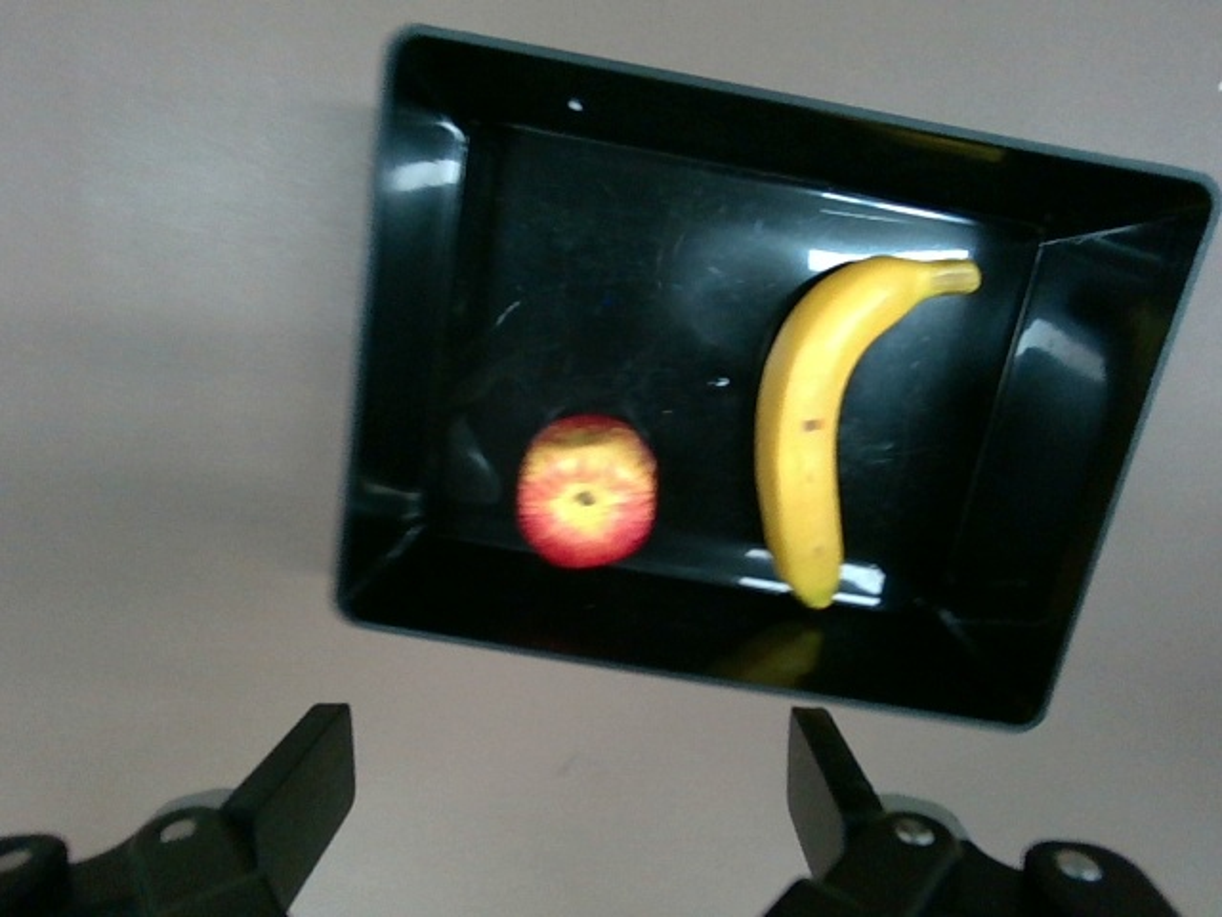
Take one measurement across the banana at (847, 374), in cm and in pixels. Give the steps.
Actual size: about 15.4 cm
Edge pixels: (767, 547), (902, 258)
Apparent size = sqrt((902 - 767)^2 + (547 - 258)^2) = 319 px
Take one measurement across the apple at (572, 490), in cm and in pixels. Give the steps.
Actual size: about 6.3 cm
Edge pixels: (518, 490), (655, 490)
Apparent size = 655 - 518 = 137 px
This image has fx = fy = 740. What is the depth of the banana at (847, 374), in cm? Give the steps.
Depth = focal length * actual size / apparent size = 740 * 15.4 / 319 = 35.7 cm
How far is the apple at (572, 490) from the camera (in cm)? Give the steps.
Depth = focal length * actual size / apparent size = 740 * 6.3 / 137 = 34.0 cm
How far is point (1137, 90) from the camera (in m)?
0.356
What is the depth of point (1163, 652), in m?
0.424
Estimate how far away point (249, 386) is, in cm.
39.5
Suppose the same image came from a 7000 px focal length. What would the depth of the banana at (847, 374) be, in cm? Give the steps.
Depth = focal length * actual size / apparent size = 7000 * 15.4 / 319 = 337.9 cm
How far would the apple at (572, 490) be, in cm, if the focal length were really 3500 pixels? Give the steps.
Depth = focal length * actual size / apparent size = 3500 * 6.3 / 137 = 160.9 cm
